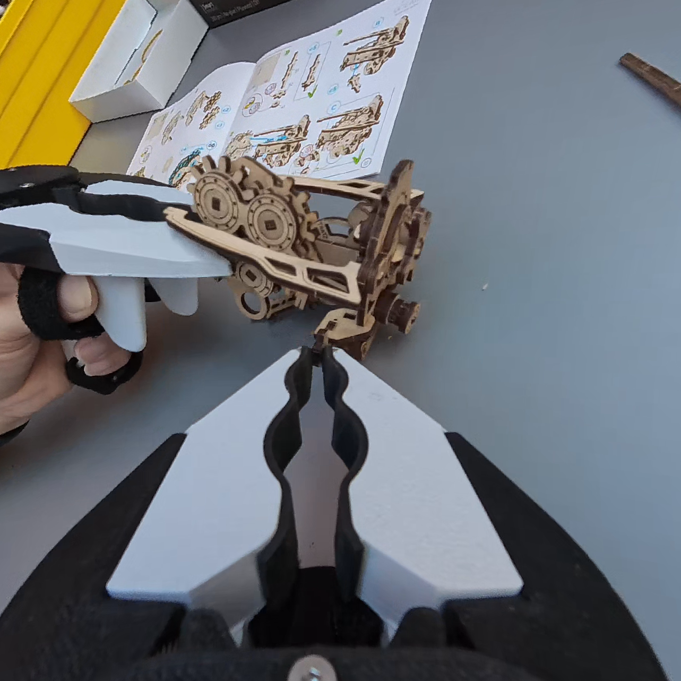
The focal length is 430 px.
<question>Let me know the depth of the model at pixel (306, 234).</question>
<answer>Roughly 0.152 m from the viewpoint.</answer>
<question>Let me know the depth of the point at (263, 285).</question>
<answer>Roughly 0.161 m from the viewpoint.</answer>
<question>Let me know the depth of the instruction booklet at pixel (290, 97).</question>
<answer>Roughly 0.316 m from the viewpoint.</answer>
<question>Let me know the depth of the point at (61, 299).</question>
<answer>Roughly 0.172 m from the viewpoint.</answer>
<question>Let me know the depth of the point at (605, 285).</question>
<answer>Roughly 0.153 m from the viewpoint.</answer>
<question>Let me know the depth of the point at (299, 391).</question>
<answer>Roughly 0.124 m from the viewpoint.</answer>
